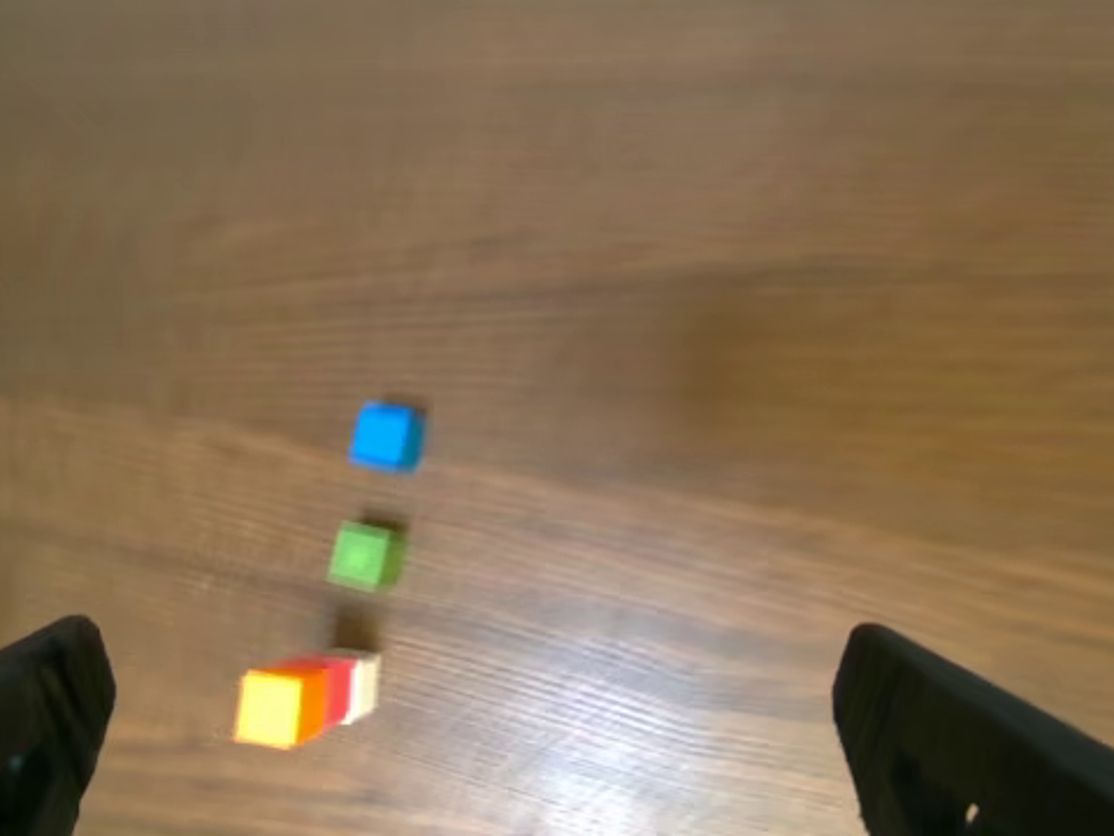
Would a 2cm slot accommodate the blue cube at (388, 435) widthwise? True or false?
false

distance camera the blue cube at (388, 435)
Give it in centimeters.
about 37.3cm

